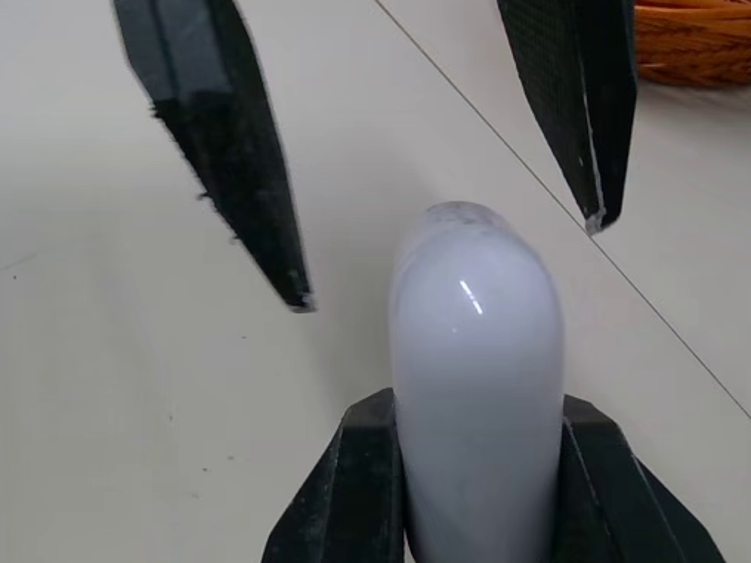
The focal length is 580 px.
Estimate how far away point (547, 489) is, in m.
0.07
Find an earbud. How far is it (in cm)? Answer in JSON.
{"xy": [476, 322], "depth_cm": 6.4}
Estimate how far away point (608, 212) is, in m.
0.08
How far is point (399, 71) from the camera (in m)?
0.39
